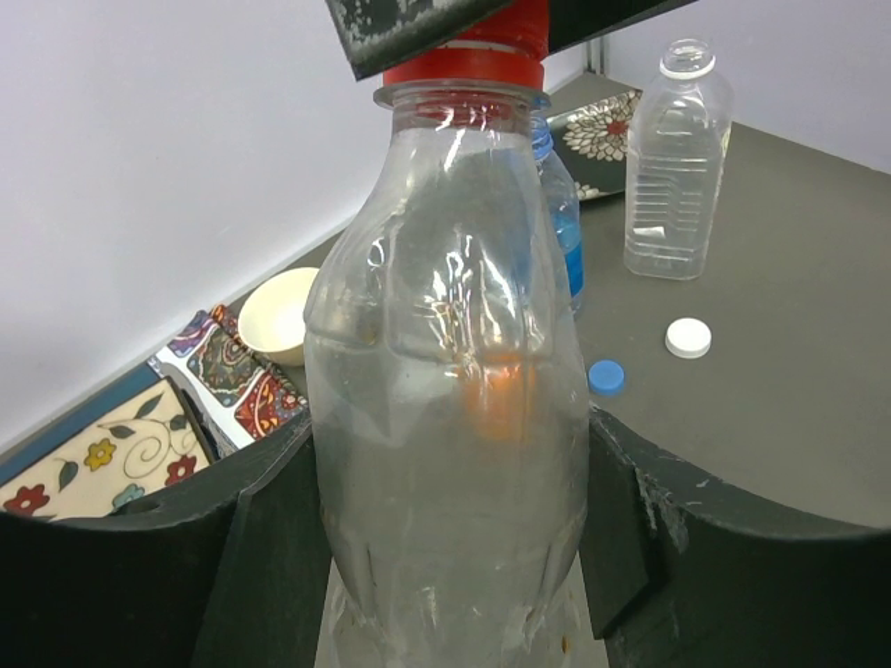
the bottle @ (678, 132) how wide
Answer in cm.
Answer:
8 centimetres or so.
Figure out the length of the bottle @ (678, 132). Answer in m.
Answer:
My estimate is 0.22 metres.
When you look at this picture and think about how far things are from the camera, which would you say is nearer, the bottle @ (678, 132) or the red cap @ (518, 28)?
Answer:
Pretty sure it's the red cap.
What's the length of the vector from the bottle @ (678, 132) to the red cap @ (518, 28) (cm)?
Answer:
It comes to 41 centimetres.
